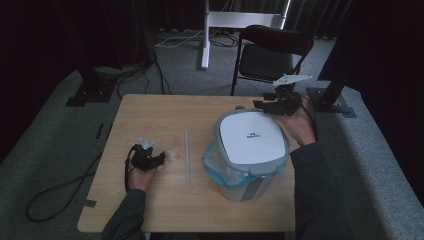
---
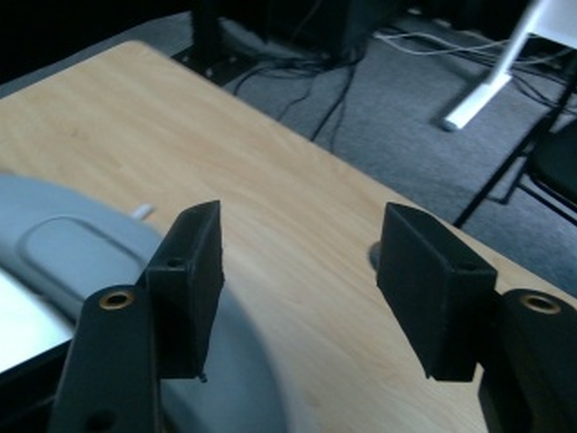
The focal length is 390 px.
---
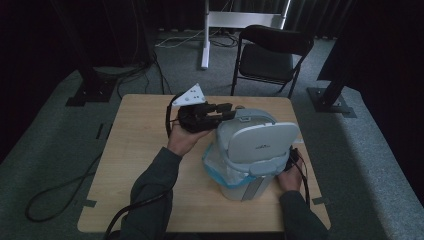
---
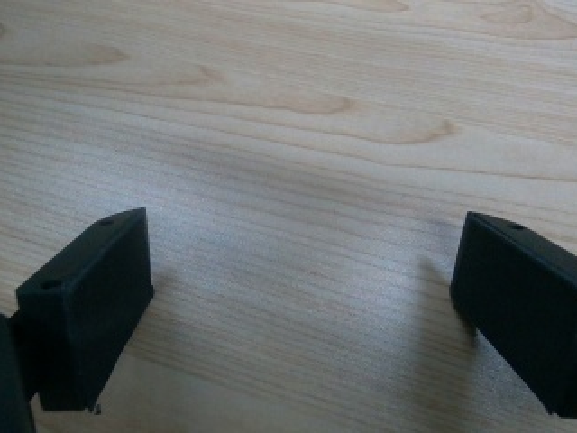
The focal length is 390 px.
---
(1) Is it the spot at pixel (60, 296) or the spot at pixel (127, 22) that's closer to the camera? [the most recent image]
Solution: The spot at pixel (60, 296)
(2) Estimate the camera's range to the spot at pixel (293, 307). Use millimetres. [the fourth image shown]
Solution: 101mm
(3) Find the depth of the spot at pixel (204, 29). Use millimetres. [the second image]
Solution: 1482mm
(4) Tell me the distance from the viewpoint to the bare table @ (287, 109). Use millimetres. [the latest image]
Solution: 132mm
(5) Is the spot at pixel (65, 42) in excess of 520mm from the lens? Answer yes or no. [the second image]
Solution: Yes
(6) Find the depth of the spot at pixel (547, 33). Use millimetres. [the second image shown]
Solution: 1443mm
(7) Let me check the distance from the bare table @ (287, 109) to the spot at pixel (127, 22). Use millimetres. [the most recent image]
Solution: 76mm
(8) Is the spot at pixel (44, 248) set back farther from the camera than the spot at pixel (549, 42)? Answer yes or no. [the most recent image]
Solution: No
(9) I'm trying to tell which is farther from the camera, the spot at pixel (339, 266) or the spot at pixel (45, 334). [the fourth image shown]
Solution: The spot at pixel (339, 266)
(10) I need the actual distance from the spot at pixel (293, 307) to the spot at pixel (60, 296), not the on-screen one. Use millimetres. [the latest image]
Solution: 57mm
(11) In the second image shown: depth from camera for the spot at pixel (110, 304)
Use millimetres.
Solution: 66mm
